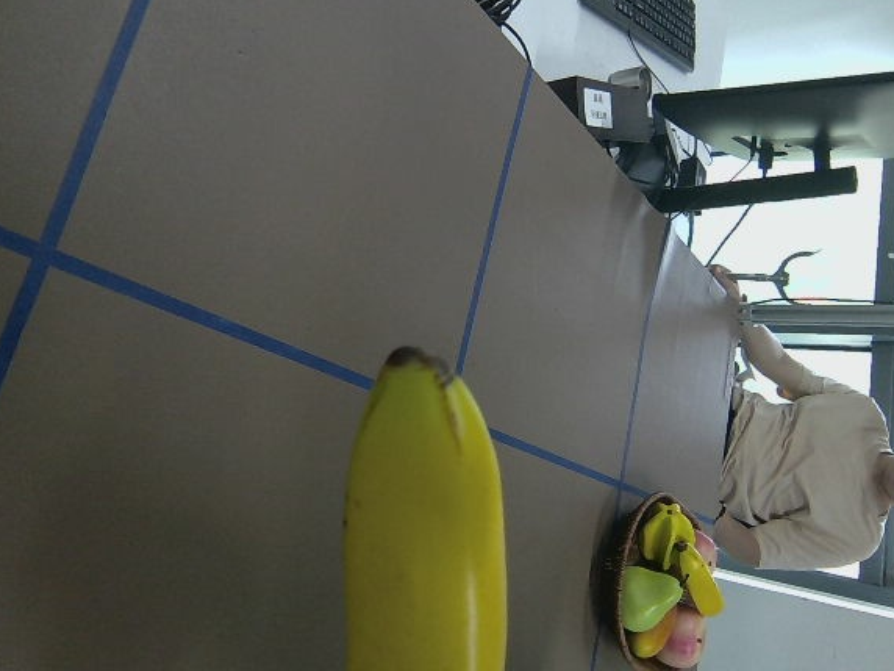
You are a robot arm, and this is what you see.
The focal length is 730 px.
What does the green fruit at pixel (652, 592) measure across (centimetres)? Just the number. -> 7.3
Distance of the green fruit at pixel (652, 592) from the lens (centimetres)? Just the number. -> 90.4
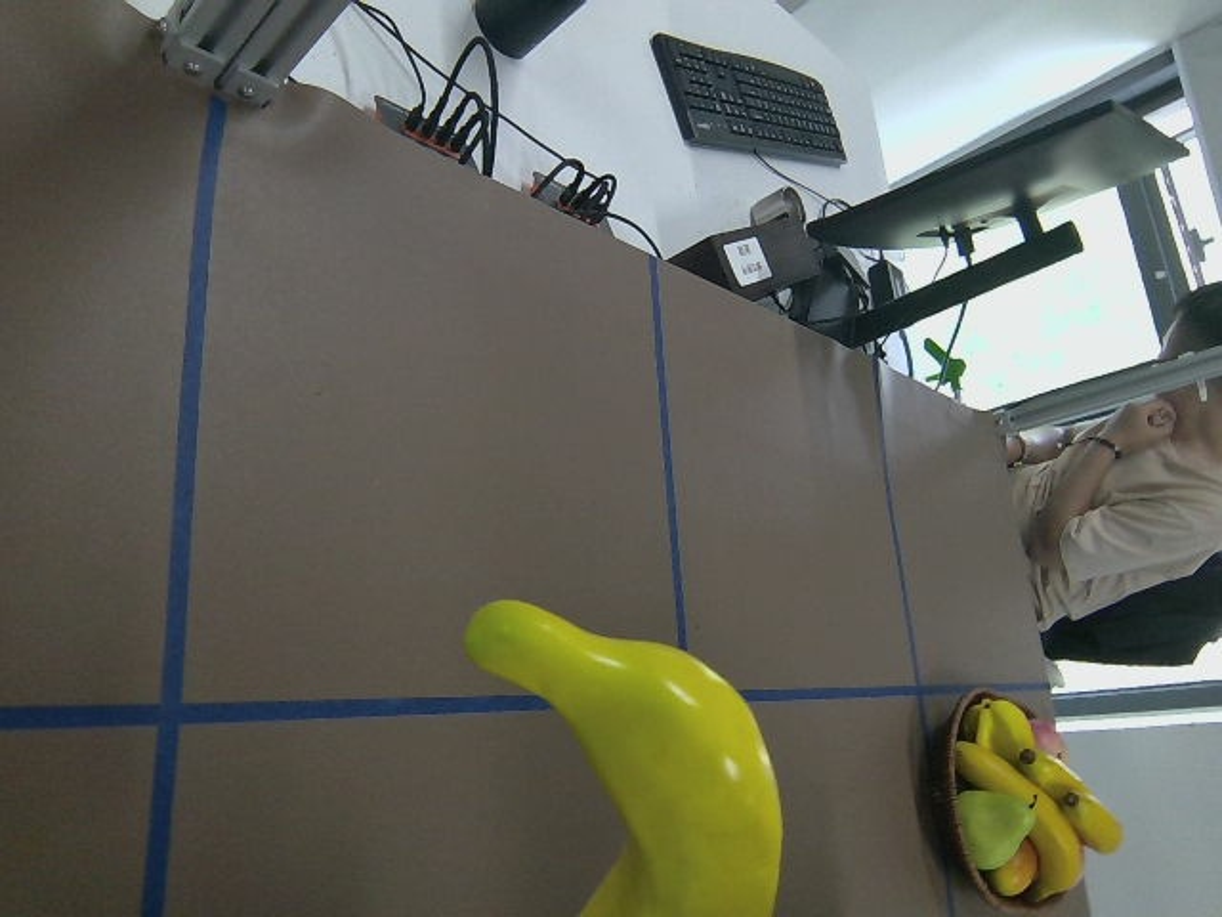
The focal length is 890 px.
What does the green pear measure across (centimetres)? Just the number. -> 7.5
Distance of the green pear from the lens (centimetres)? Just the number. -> 95.4
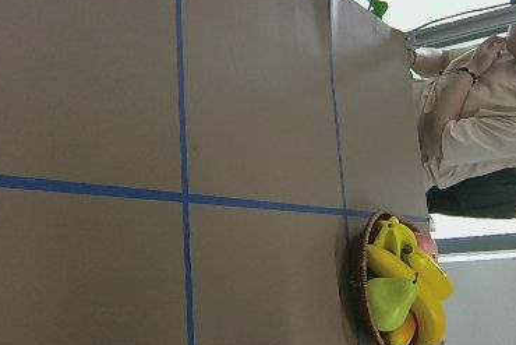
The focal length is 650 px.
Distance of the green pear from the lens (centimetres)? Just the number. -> 93.7
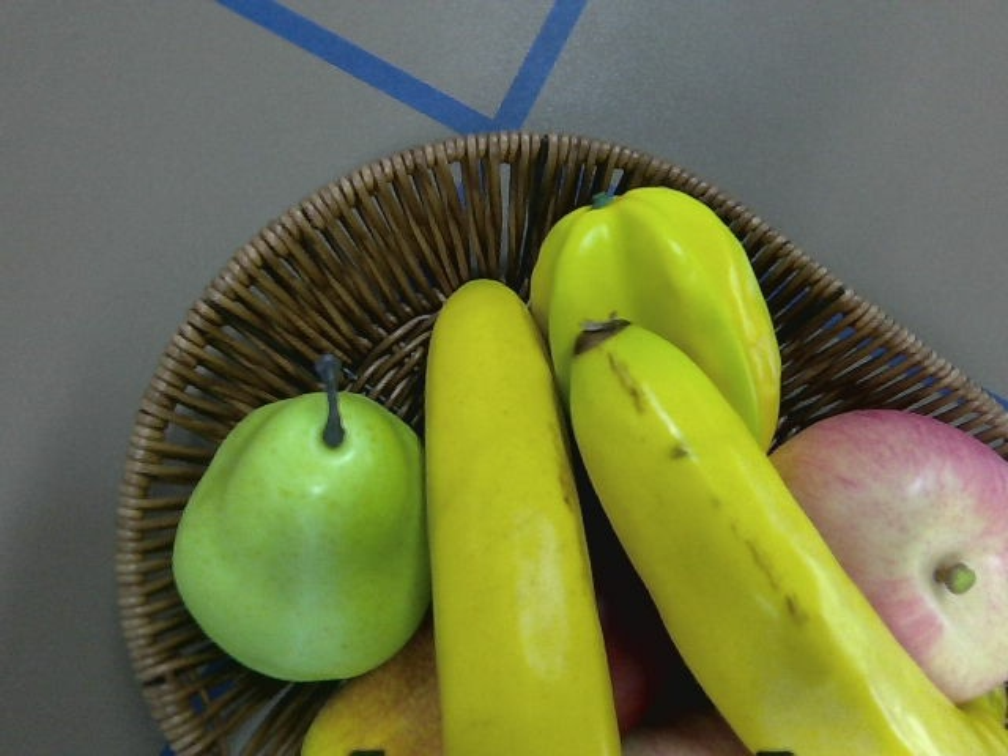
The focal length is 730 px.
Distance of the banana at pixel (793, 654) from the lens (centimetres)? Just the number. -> 15.1
